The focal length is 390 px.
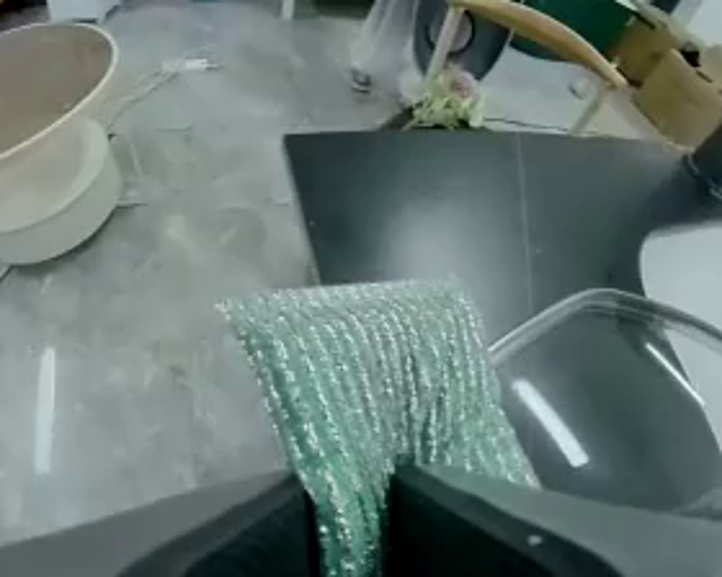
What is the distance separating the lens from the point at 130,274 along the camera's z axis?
3.094ft

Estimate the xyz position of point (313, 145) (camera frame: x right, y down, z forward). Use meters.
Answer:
(-0.025, -0.077, 0.200)

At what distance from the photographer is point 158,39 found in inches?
59.97

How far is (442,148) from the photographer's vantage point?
0.219m

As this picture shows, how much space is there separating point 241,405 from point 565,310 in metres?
0.806

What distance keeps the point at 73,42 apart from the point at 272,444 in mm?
1095

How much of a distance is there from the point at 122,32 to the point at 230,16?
56.1 centimetres

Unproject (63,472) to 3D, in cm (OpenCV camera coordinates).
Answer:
(-64.8, 40.7, 68.2)

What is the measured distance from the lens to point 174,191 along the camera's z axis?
1.101 m

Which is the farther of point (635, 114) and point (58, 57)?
point (635, 114)

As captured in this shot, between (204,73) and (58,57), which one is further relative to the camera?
(204,73)

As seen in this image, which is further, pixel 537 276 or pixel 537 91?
pixel 537 91

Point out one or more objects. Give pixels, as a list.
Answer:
- green cloth [362,379]

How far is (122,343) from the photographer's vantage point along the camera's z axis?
0.852 metres

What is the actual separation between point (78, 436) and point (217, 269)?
535 mm

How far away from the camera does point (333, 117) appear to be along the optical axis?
1.434 metres

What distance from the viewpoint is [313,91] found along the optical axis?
1499mm

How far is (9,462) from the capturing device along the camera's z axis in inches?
25.79
